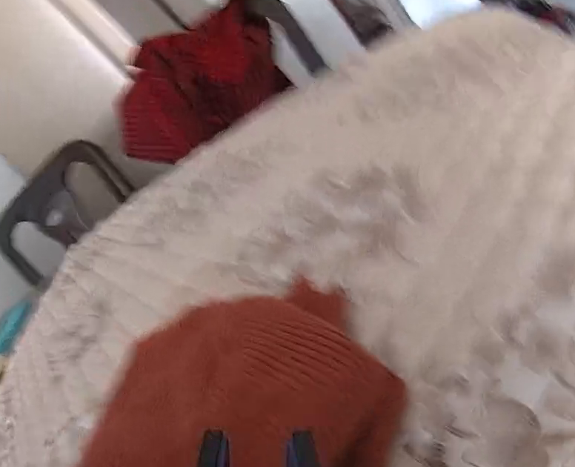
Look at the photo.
**Question:** Work out how far pixel x=283, y=107 is from the camera's viewpoint.
**Answer:** 58.6 cm or so.

**Question:** Work out how far pixel x=17, y=217 is from the camera's viewpoint.
**Answer:** 92.3 cm or so.

**Question:** Work out how far pixel x=514, y=222 is from the camera's viewpoint.
**Answer:** 20.3 cm or so.

**Question:** Work out how far pixel x=409, y=283 is from the camera's viewpoint.
**Answer:** 21.6 cm or so.

**Question:** Work out how far pixel x=487, y=323 is from the camera's viewpoint.
**Answer:** 17.0 cm or so.

**Question:** Work out how far pixel x=574, y=141 is from the camera's viewpoint.
**Answer:** 22.0 cm or so.

